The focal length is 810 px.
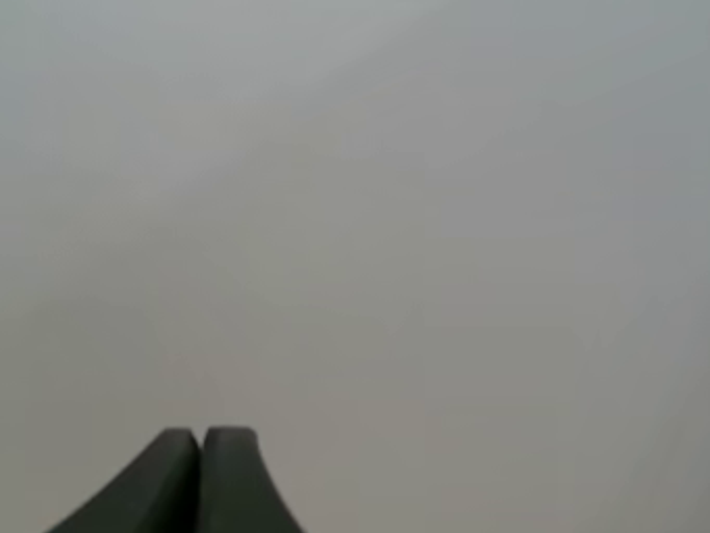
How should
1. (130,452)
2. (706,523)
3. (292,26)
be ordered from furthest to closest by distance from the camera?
1. (706,523)
2. (130,452)
3. (292,26)

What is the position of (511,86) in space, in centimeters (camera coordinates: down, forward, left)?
(-8.2, 37.0, -7.0)

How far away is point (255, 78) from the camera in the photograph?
0.347 m

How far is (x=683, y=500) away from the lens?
44.8 cm

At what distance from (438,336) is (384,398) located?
0.135ft

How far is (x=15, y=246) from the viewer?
0.358m

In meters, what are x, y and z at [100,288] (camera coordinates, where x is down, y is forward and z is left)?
(0.010, 0.370, 0.119)

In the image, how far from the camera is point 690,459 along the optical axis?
0.441 metres

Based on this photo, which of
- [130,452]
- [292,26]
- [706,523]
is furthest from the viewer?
[706,523]

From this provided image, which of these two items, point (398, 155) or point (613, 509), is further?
point (613, 509)

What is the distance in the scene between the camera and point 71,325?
37.3 cm

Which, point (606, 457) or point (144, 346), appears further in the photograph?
point (606, 457)

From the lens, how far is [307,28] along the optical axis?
34.3 cm

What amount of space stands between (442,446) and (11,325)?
8.66 inches

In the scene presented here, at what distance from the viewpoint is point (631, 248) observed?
404mm

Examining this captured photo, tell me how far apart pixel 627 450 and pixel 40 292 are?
0.307 metres

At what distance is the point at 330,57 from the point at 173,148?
0.080m

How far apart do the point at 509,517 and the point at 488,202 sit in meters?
0.170

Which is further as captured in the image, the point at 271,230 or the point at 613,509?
the point at 613,509

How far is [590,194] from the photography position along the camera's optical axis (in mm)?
392

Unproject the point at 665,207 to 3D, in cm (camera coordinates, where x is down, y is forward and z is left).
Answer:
(-2.9, 40.0, -14.9)

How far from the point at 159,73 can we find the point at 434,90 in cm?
12.2

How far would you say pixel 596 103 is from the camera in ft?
1.246
